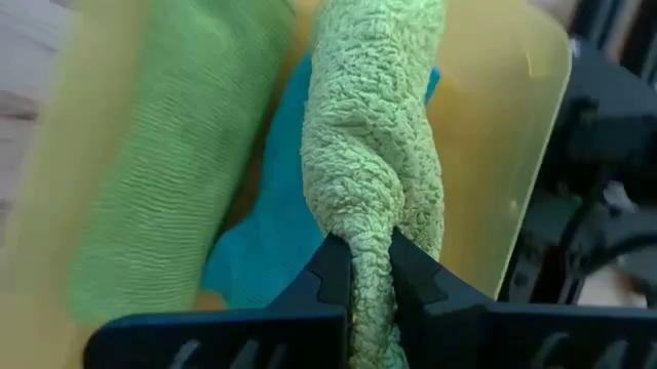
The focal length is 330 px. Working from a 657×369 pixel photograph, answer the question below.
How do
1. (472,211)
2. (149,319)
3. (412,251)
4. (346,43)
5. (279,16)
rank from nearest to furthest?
1. (149,319)
2. (412,251)
3. (346,43)
4. (279,16)
5. (472,211)

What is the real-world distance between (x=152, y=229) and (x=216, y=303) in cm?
5.9

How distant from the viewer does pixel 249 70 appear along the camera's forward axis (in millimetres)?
158

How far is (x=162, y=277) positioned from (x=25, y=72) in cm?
11.6

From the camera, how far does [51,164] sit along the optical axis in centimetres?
16.0

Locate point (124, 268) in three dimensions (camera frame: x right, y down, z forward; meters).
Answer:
(-0.087, 0.034, 0.138)

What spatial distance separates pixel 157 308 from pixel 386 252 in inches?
4.50

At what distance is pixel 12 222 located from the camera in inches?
6.24

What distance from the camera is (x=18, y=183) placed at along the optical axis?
15.8 cm

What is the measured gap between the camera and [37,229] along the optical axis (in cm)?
16.1

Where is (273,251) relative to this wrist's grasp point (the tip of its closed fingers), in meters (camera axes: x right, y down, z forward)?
(-0.038, 0.012, 0.045)

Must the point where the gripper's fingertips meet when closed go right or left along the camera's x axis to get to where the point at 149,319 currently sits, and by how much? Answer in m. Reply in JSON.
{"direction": "left", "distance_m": 0.030}

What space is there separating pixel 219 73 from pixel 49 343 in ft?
0.532

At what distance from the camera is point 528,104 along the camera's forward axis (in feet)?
0.633

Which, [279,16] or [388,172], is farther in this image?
[279,16]

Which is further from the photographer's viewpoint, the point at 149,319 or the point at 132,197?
the point at 132,197

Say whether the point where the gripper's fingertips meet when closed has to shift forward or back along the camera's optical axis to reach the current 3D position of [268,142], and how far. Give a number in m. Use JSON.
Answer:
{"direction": "forward", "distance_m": 0.058}

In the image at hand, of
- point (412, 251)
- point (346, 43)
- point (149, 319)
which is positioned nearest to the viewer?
point (149, 319)

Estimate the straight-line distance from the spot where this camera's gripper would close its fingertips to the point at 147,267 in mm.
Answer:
97

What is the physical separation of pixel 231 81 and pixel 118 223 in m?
0.078

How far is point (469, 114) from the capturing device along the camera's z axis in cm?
21.0

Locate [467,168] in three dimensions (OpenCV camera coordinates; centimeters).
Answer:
(8.4, -1.1, 20.8)

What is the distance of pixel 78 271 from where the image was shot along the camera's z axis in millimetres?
135

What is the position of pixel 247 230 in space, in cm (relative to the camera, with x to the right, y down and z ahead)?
(-4.1, 2.1, 16.0)

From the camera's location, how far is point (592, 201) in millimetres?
192

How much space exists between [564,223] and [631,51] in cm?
15.1

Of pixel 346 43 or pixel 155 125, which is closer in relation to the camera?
pixel 346 43
